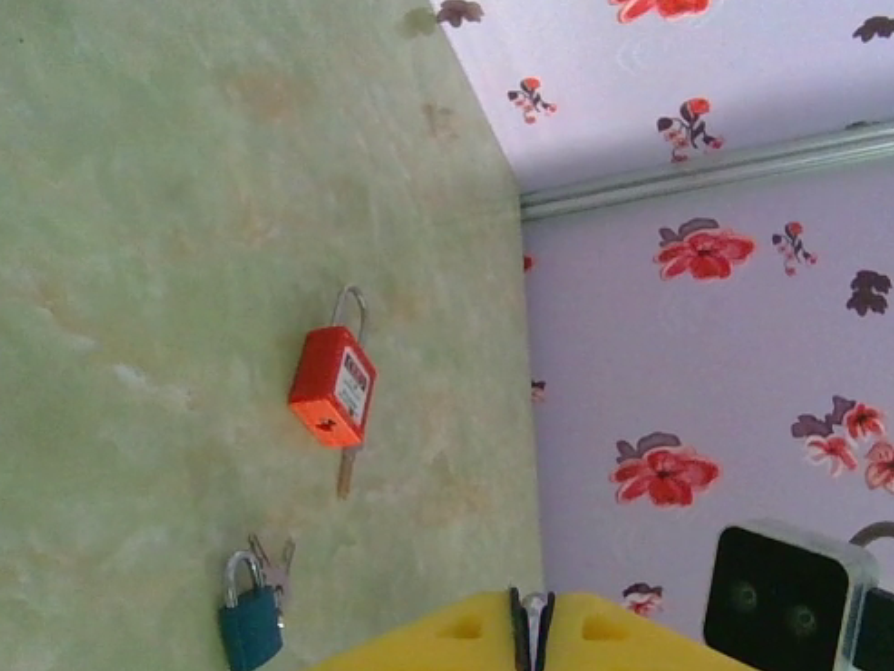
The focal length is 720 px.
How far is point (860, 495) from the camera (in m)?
0.743
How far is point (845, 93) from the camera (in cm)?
78.3
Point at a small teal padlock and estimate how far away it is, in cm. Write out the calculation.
Pixel: (247, 619)
Edges: (237, 551), (256, 667)
Apparent size = sqrt((256 - 237)**2 + (667 - 551)**2) = 118 px
Actual size ~ 4.3 cm
Distance = focal length * actual size / apparent size = 720 * 4.3 / 118 = 26.2 cm
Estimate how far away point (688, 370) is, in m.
0.828
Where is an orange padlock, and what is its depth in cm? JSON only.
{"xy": [332, 385], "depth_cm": 32.6}
